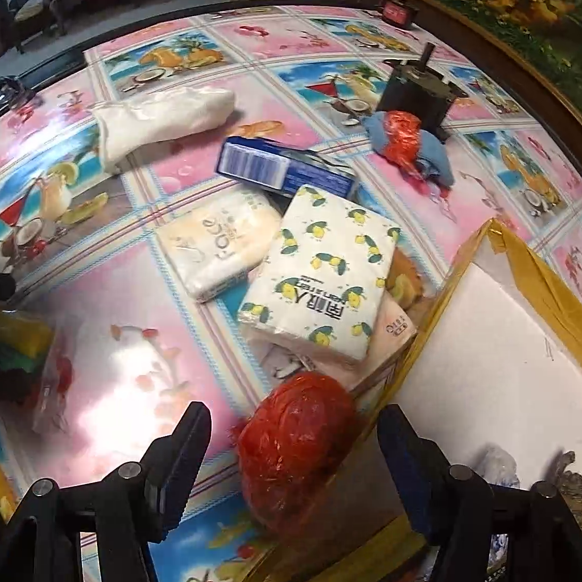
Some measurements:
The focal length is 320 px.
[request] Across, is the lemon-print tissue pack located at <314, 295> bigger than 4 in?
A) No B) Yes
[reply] A) No
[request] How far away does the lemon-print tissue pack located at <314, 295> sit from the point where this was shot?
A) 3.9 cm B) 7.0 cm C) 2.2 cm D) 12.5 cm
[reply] D) 12.5 cm
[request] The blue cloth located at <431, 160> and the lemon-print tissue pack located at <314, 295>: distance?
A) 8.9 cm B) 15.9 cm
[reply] B) 15.9 cm
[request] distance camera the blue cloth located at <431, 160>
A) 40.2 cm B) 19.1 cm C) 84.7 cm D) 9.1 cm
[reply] B) 19.1 cm
